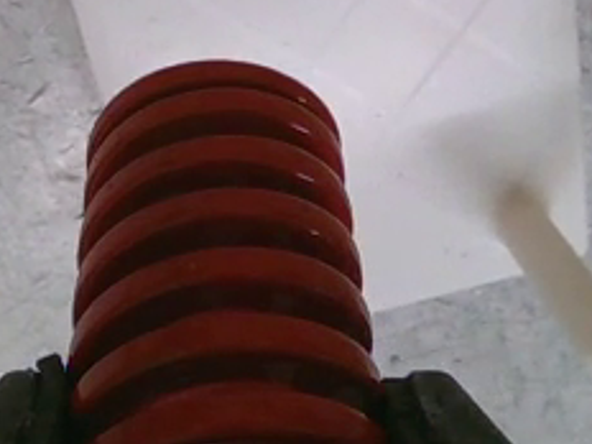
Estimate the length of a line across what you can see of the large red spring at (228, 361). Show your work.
Physical span ≈ 2.7 cm
Opposite edges: (70, 361), (371, 361)
Apparent span = 371 - 70 = 301 px
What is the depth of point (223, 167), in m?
0.100
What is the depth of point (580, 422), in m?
0.331
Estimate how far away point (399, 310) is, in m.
0.300
